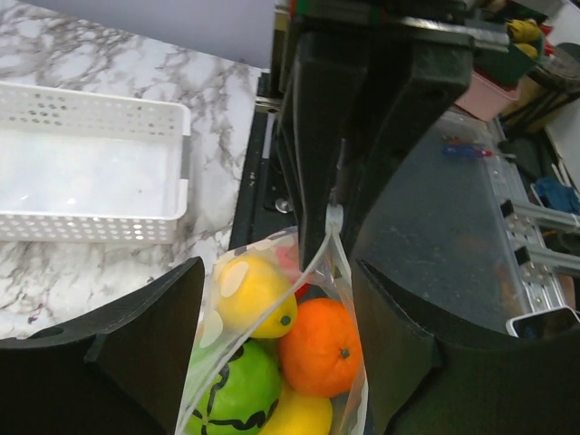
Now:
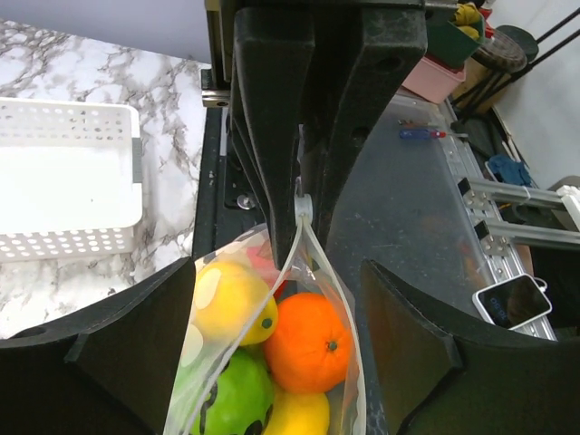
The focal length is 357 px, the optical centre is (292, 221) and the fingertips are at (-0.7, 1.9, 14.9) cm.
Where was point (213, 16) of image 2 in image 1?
[278, 34]
